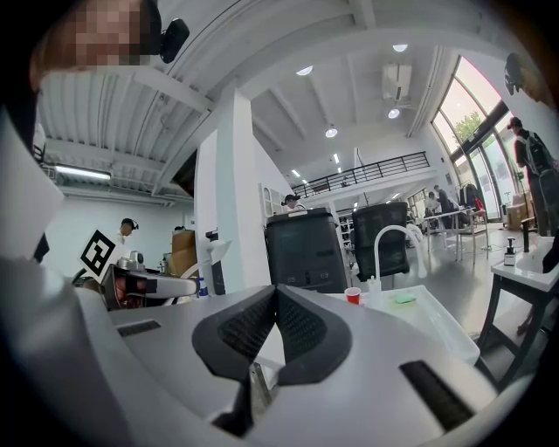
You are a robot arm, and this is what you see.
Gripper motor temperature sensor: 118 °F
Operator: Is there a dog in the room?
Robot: No, no dog is visible.
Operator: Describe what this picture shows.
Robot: A wide-angle view past a dark two-fingered gripper shows a bright, high-ceilinged workspace with a white sink and faucet, a red cup, black chairs, and several people in the background.
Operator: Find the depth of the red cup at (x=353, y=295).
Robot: The picture puts the red cup at (x=353, y=295) at a depth of 49.9 cm.
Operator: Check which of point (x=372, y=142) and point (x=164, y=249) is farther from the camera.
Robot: When point (x=372, y=142) and point (x=164, y=249) are compared by camera distance, the farther is point (x=372, y=142).
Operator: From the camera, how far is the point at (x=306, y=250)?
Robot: The distance from the camera to the point at (x=306, y=250) comes out to 90.3 cm.
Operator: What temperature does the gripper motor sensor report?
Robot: The gripper motor sensor reports 118 °F.
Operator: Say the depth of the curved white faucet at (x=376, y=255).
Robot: The curved white faucet at (x=376, y=255) sits 48.1 cm from the camera.
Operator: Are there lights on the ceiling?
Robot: Yes, several lights are on along the ceiling.
